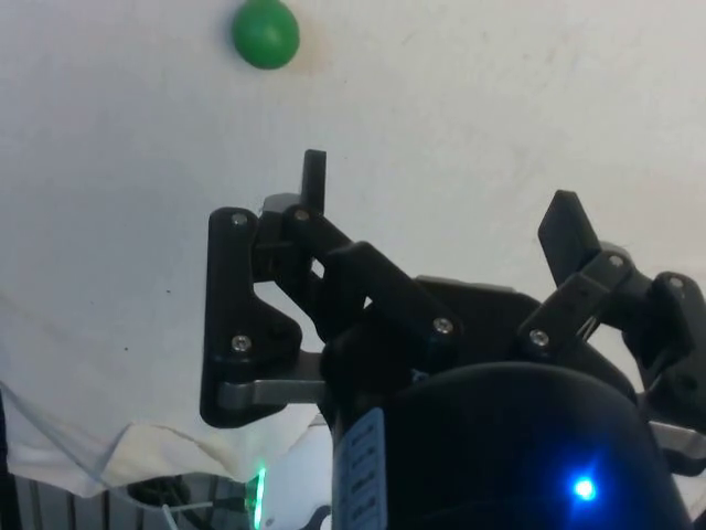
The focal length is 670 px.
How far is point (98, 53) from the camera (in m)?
0.465
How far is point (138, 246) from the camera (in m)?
0.566
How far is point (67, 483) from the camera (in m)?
0.761
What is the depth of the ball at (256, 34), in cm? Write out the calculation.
Physical size ≈ 4.3 cm
Endpoints: (231, 34), (299, 34)
Size in the image = 299 − 231 = 68 px
Depth = focal length × physical size ÷ size in the image = 670 × 4.3 ÷ 68 = 42.4 cm
